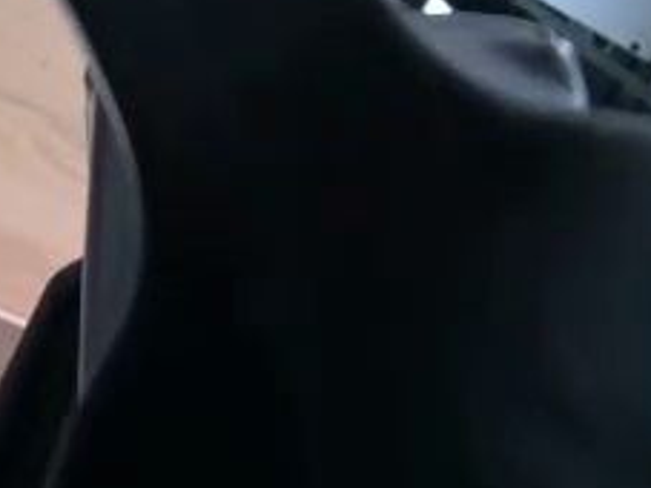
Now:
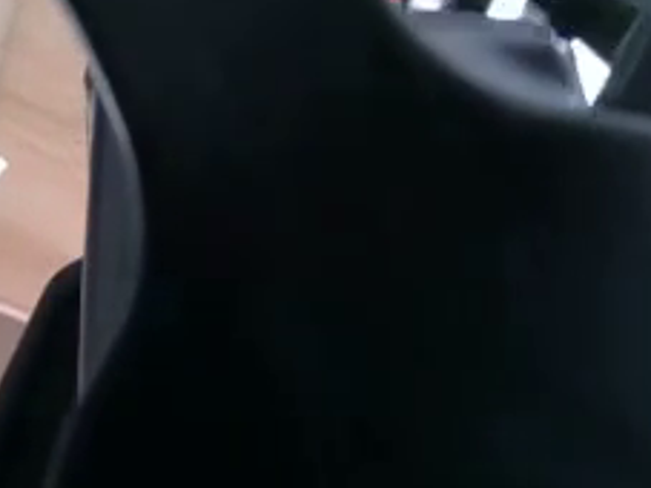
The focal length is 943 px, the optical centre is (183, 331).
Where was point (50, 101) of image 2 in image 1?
out of view
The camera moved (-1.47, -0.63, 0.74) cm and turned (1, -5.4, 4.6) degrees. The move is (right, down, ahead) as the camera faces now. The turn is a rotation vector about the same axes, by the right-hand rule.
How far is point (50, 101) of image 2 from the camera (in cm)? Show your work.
Same point in image 1: out of view, so can't triangulate
Depth: about 76.9 cm
